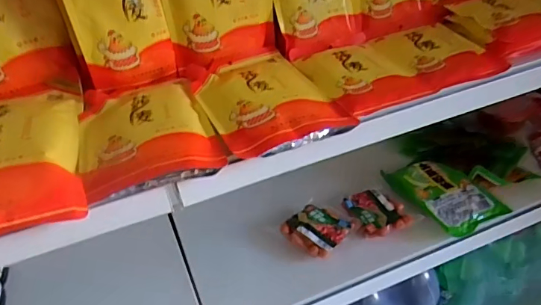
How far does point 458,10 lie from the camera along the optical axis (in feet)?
2.135

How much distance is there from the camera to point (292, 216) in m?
0.787

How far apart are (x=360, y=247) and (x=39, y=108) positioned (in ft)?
1.668

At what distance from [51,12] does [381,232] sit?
1.905 feet

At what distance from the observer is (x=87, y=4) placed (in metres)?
0.517

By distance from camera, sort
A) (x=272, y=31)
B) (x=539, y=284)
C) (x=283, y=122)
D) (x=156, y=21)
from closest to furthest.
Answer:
(x=283, y=122), (x=156, y=21), (x=272, y=31), (x=539, y=284)

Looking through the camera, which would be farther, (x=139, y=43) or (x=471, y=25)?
(x=471, y=25)

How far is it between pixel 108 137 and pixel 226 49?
0.207m

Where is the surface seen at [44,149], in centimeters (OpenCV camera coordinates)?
(-22.3, -0.3, 44.2)

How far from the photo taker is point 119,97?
55.7 centimetres

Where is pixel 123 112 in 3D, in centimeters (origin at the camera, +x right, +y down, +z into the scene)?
(-16.8, -4.6, 51.2)

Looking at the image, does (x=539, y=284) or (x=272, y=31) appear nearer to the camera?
(x=272, y=31)

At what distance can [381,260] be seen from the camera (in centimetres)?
73.3

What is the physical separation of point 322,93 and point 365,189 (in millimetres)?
335

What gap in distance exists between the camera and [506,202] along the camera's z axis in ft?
2.632

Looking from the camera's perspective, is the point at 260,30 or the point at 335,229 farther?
the point at 335,229

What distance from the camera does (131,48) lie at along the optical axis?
559 mm

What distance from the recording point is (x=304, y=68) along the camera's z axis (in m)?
0.592

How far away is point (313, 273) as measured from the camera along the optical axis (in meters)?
0.708

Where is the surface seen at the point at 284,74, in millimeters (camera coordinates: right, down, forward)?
(18, -98, 563)

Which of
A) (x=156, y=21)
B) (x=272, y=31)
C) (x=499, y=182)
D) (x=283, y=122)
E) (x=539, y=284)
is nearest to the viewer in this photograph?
(x=283, y=122)

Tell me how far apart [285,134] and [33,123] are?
0.271 metres

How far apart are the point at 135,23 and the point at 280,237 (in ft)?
1.324
